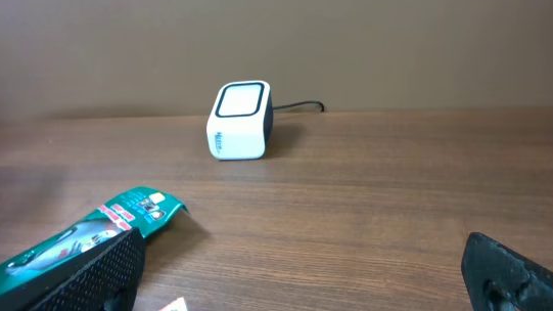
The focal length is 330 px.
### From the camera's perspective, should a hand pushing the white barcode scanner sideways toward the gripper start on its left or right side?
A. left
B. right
A. left

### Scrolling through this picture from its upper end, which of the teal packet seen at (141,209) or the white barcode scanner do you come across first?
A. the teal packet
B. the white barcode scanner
B. the white barcode scanner

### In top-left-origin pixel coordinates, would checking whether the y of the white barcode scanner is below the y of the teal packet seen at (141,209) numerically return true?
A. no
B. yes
B. yes

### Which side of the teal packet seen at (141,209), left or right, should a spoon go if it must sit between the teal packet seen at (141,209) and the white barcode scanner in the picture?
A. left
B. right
B. right

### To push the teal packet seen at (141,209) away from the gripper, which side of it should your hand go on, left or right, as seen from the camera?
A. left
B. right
B. right

